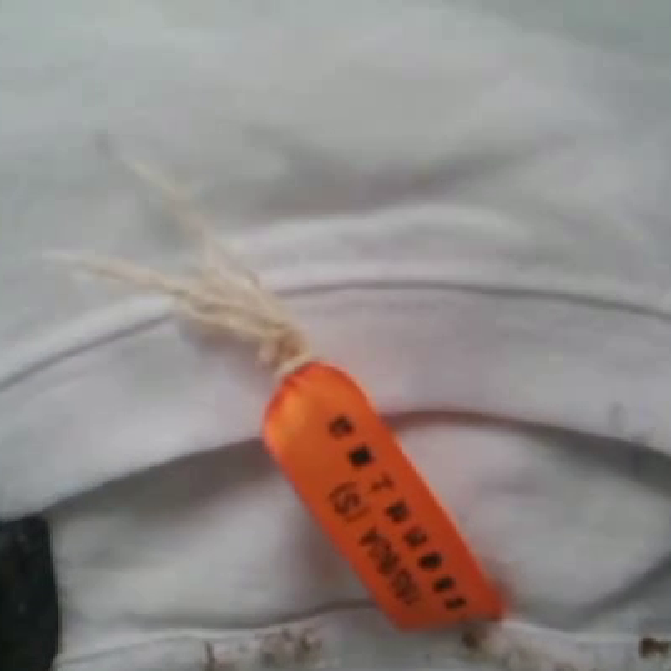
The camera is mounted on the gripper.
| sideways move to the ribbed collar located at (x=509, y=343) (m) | 0.016 to the right |
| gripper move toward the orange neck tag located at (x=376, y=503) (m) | 0.001 to the left / 0.021 up / 0.014 back |
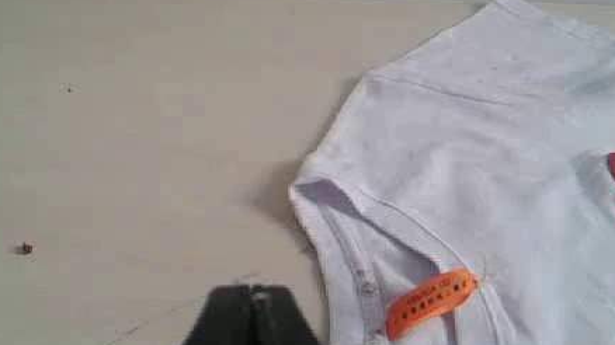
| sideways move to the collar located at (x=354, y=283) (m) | 0.054 to the right |
